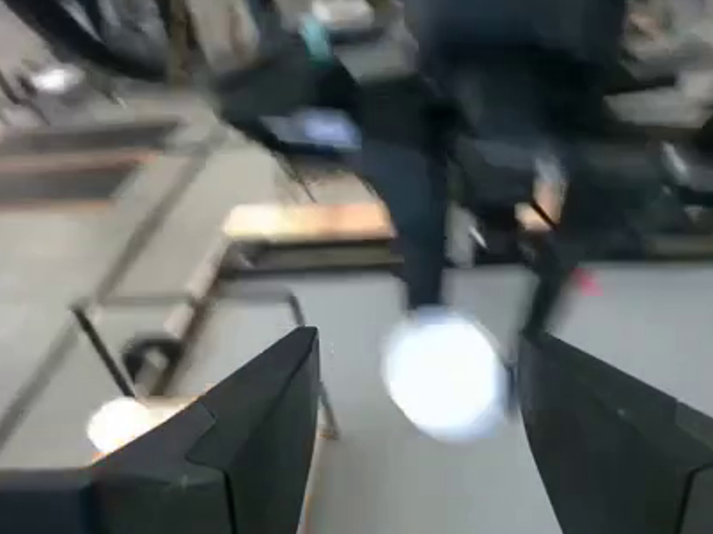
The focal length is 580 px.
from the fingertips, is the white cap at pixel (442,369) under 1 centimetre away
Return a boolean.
False
